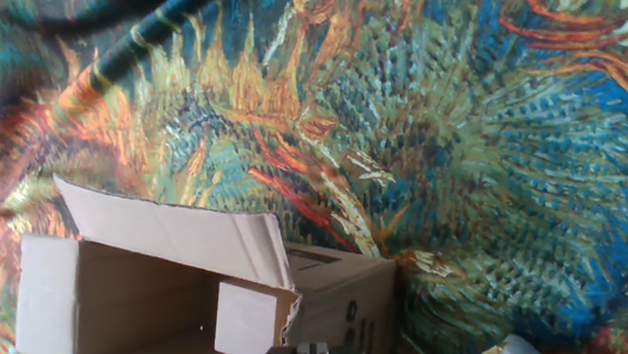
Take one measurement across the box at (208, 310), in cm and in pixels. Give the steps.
True size ≈ 29.8 cm
Edge pixels: (19, 297), (390, 323)
Size in the image = √((390 - 19)² + (323 - 297)²) = 372 px
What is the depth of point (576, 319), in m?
0.354
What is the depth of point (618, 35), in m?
0.342
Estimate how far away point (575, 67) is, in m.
0.355
